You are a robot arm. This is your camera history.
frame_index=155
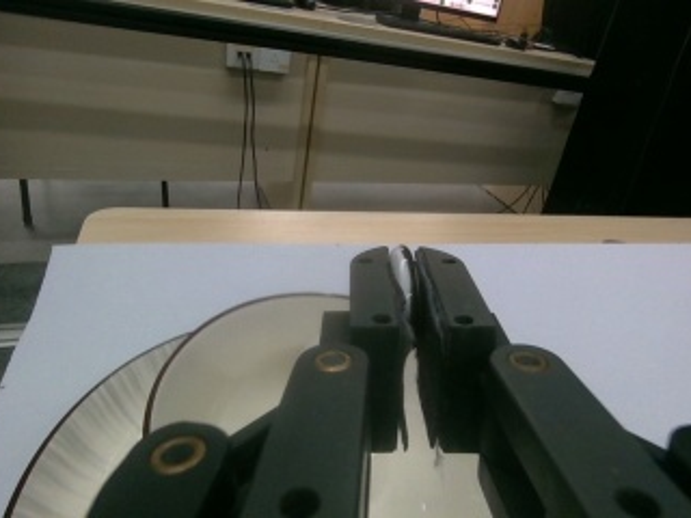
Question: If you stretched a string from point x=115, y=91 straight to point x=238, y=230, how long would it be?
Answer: 99.0 cm

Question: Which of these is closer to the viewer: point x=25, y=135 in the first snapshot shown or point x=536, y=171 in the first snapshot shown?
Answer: point x=25, y=135 in the first snapshot shown

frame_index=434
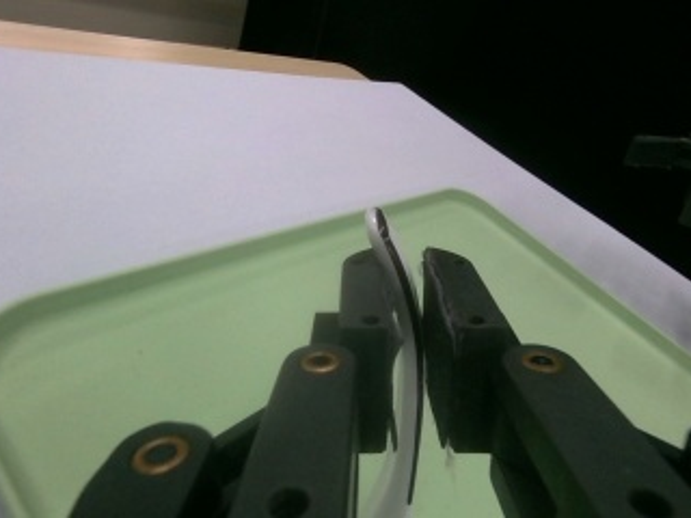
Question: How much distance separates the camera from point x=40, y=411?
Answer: 15.3 cm

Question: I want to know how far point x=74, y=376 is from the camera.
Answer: 16.5 cm

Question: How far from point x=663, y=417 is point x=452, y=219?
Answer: 19.9 cm

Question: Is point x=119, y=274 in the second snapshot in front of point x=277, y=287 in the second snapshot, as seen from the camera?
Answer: yes

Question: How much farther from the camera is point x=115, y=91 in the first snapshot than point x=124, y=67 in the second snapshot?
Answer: 82.4 cm

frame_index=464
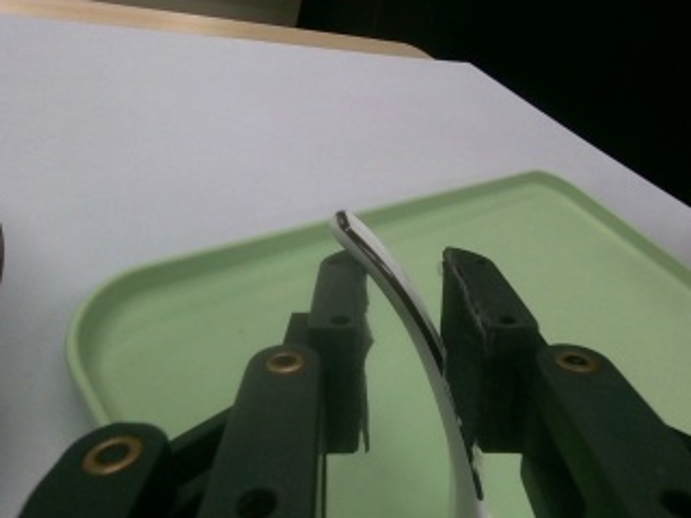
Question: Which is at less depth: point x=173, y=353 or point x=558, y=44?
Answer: point x=173, y=353

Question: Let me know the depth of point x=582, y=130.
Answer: 114.4 cm

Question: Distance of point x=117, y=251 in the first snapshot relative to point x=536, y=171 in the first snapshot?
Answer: 176.4 cm

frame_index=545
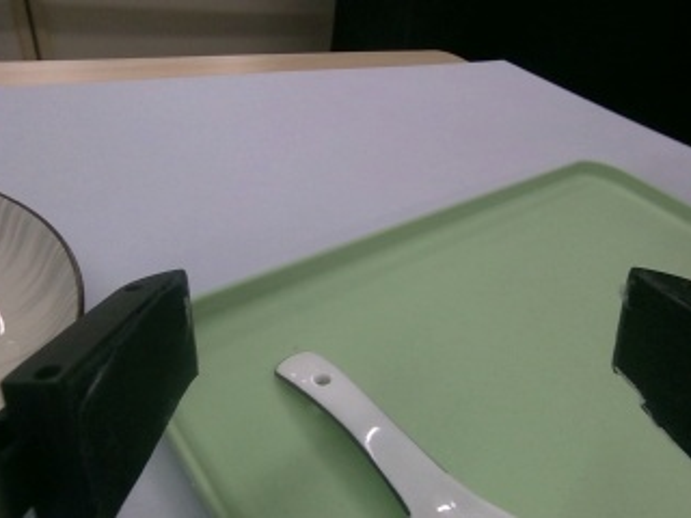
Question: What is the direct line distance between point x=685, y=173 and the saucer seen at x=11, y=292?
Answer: 51.9 cm

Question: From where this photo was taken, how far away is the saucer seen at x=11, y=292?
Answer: 16.3 cm

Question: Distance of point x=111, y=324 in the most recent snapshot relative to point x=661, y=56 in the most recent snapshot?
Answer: 128.4 cm

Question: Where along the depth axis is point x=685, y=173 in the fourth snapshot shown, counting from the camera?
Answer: 43.0 cm

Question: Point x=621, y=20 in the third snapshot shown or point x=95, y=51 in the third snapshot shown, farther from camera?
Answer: point x=621, y=20 in the third snapshot shown

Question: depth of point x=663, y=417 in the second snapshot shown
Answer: 28.6 cm

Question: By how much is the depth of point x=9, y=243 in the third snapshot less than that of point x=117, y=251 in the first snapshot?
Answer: 15.8 cm

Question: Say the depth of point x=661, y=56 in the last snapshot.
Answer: 101.3 cm

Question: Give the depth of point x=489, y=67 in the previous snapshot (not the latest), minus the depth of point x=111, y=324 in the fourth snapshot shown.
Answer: 121.0 cm

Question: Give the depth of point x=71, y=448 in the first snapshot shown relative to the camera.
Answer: 17.2 cm

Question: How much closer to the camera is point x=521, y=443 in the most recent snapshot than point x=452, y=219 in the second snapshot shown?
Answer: 21.6 cm

